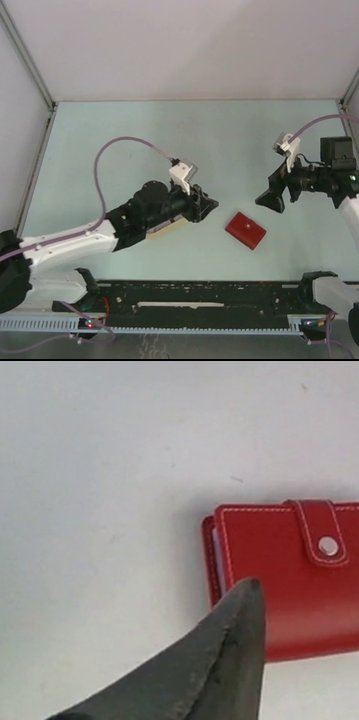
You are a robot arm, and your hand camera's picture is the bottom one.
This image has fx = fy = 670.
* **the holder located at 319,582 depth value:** 12 inches
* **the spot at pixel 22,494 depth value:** 12 inches
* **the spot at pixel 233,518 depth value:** 12 inches
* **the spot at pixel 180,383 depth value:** 14 inches
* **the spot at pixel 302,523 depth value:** 12 inches
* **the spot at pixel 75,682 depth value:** 12 inches
